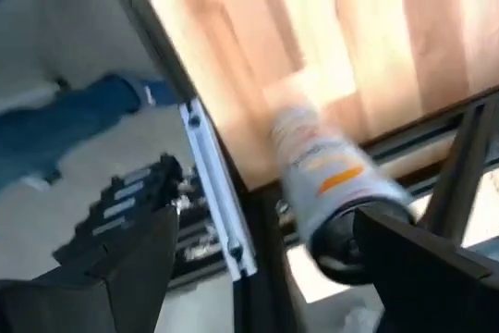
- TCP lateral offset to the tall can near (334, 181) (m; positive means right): 0.034
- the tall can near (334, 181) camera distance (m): 0.147
